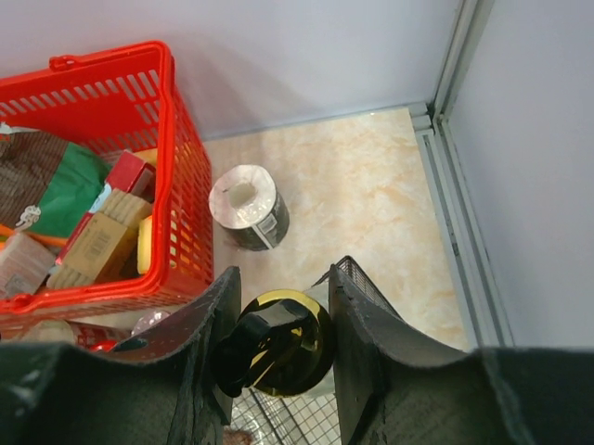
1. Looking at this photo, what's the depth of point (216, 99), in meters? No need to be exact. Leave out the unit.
0.61
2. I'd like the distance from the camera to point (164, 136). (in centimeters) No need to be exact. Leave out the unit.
39
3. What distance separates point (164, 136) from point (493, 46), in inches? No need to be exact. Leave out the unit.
17
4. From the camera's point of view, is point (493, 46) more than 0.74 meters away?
No
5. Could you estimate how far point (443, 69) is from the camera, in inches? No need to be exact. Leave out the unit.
23
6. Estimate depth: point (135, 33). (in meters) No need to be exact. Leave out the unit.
0.49
